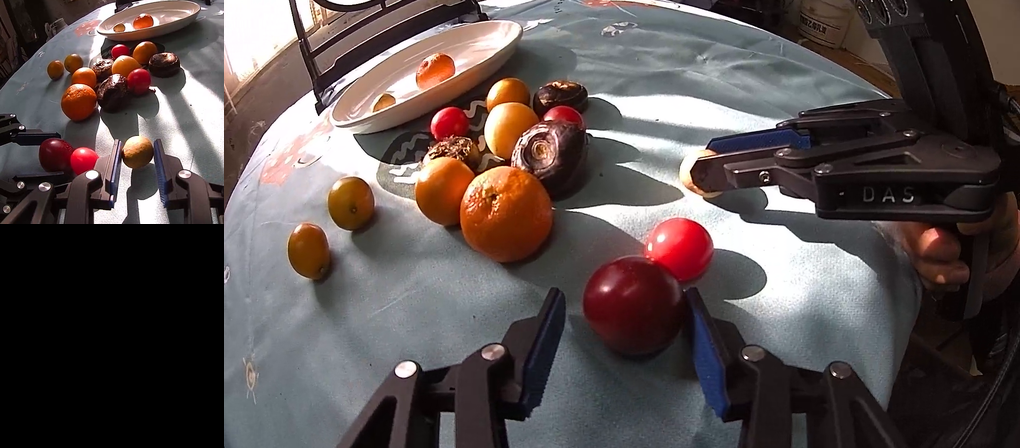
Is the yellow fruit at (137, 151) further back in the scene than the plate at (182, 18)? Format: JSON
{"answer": false}

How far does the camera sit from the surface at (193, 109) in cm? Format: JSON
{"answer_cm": 14.7}

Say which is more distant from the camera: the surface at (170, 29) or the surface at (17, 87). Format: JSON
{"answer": "surface at (17, 87)"}

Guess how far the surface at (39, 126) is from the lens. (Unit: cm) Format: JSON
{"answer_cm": 23.6}

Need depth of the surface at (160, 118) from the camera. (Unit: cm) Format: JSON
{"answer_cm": 16.0}

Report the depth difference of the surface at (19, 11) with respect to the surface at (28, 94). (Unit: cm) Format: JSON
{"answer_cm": 101.3}

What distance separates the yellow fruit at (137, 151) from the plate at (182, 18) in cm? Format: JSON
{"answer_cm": 25.0}

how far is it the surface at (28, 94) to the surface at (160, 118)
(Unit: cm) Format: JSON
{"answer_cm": 30.9}

